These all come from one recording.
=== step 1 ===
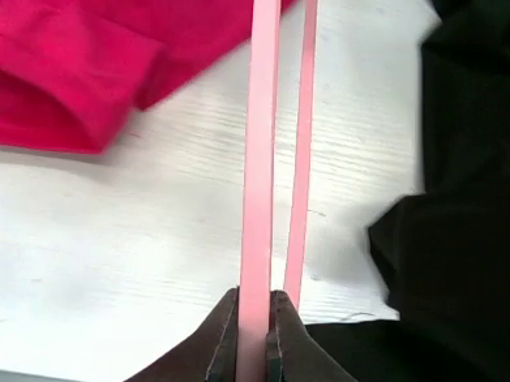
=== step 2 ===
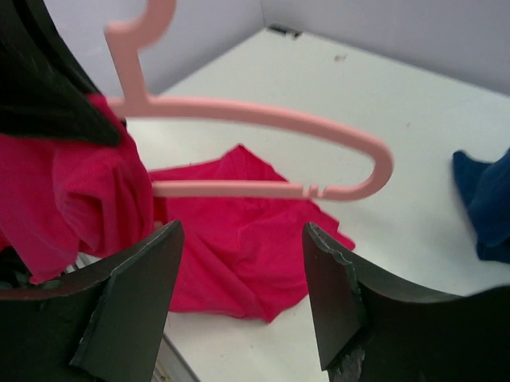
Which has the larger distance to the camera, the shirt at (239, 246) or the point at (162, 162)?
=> point at (162, 162)
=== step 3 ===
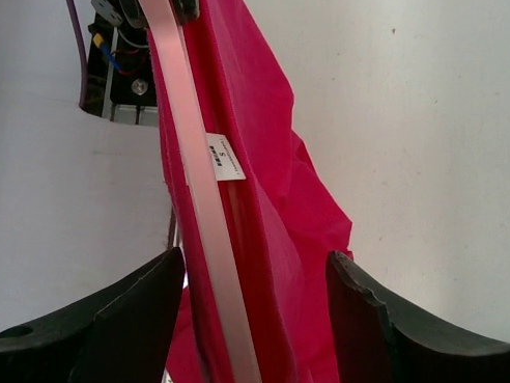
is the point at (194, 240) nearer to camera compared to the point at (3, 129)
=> Yes.
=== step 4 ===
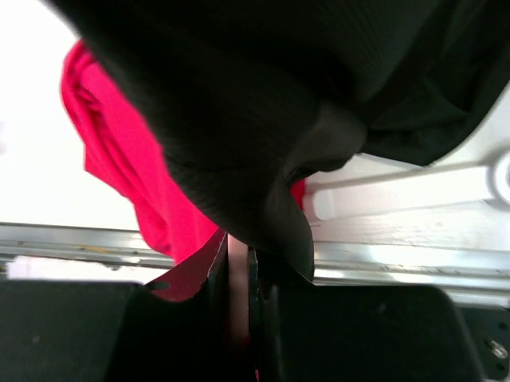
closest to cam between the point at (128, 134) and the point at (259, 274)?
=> point at (259, 274)
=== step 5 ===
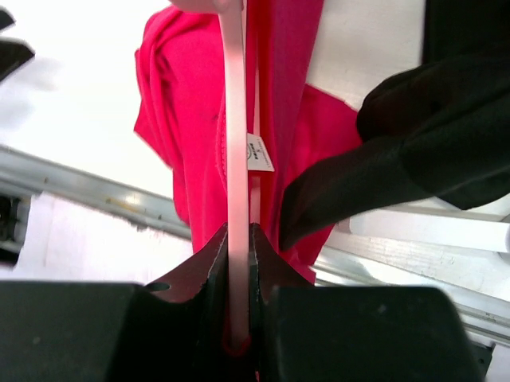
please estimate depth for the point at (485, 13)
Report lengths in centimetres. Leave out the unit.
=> 29.2
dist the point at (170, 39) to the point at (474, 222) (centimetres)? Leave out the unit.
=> 37.1
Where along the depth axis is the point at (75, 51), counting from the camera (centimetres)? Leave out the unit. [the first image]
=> 32.3
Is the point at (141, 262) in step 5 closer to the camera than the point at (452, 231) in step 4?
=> No.
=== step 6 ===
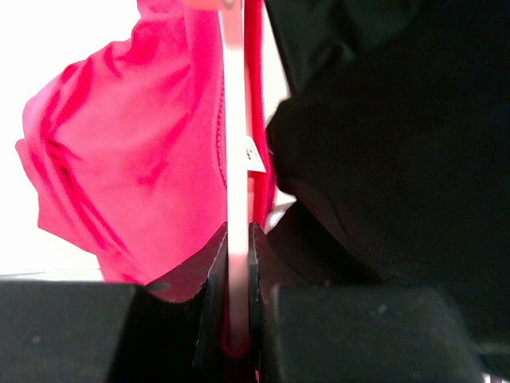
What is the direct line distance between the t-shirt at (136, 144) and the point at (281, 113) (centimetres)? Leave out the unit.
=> 15.4
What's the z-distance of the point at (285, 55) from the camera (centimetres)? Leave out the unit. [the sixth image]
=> 34.5
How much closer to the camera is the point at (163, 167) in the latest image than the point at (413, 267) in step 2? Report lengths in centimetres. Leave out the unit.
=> 8.3
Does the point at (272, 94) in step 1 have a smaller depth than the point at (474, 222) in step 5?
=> Yes.
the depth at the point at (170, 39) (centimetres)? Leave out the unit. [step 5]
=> 34.0
